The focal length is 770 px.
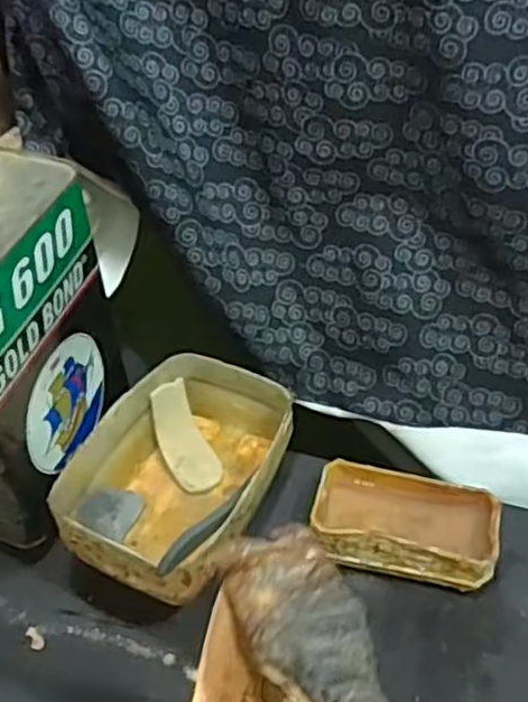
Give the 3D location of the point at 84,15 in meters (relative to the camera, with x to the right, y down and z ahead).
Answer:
(-0.129, -0.242, 0.552)

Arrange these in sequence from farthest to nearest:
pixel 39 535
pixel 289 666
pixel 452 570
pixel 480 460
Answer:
pixel 480 460
pixel 39 535
pixel 452 570
pixel 289 666

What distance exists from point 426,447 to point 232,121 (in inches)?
13.07

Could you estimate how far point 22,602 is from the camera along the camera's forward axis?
586 millimetres

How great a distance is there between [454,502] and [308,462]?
11.8 centimetres

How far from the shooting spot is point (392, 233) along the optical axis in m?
0.648

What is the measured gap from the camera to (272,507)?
59.6 cm

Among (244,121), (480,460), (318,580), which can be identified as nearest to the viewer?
(318,580)

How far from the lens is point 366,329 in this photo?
0.683 meters

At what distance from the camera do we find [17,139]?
0.680 m

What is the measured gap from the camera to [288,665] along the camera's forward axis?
0.243 metres

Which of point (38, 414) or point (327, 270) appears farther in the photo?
point (327, 270)

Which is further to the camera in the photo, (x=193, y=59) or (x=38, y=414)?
(x=193, y=59)

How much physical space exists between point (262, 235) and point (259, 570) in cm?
44.5

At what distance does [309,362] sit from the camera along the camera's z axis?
71.9cm

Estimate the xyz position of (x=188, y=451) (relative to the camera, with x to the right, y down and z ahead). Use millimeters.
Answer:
(-60, 81, 618)

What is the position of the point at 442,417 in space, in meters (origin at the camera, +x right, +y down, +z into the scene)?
(0.158, 0.059, 0.694)

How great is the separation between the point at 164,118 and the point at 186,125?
0.077 feet

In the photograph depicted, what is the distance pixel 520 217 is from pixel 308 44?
0.203m

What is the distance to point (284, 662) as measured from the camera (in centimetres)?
24.4

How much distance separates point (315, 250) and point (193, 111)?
0.157 metres

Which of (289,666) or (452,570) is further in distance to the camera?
(452,570)

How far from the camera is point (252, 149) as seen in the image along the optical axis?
2.119 feet
